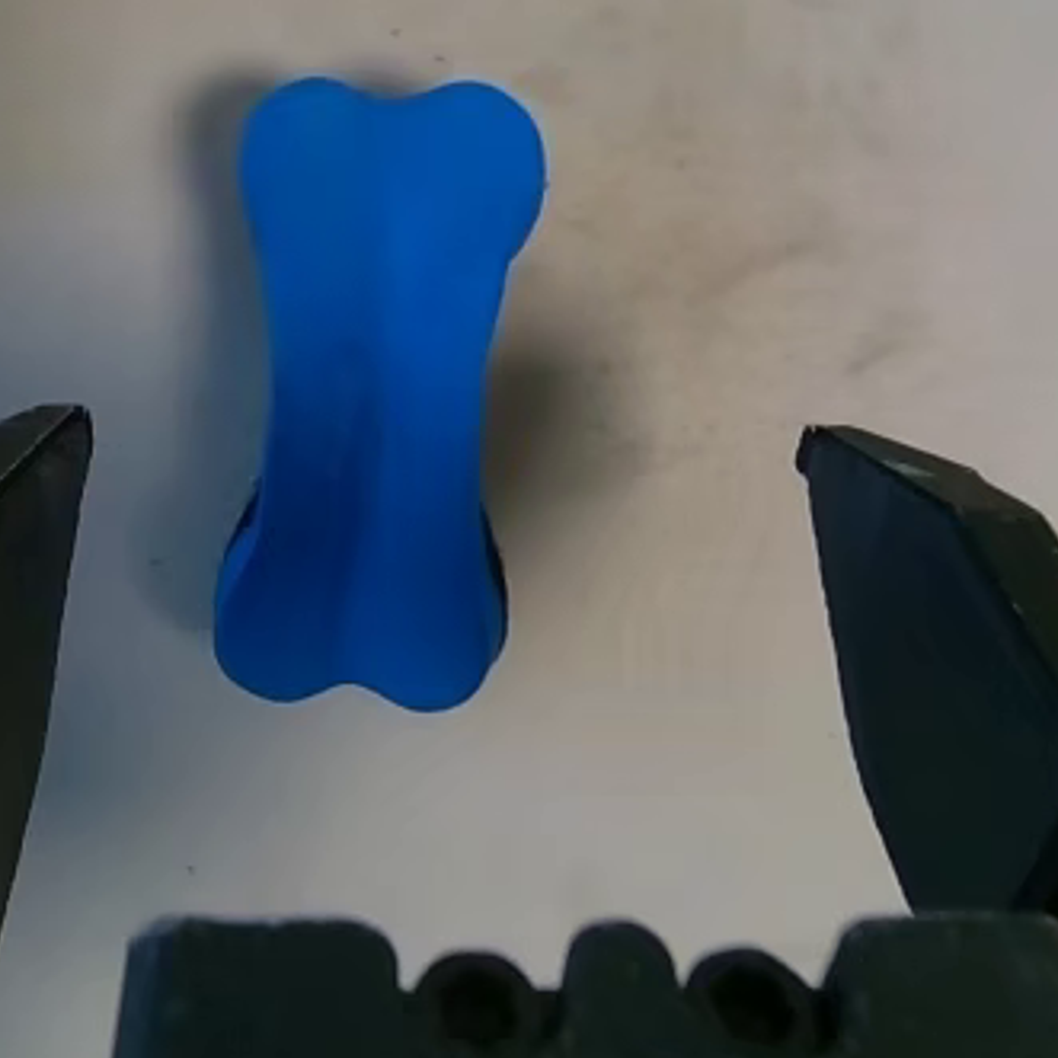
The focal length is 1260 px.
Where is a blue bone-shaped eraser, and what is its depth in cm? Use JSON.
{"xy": [369, 410], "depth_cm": 14.5}
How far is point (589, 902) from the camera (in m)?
0.165
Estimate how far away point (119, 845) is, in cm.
16.7
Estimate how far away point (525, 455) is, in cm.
16.5
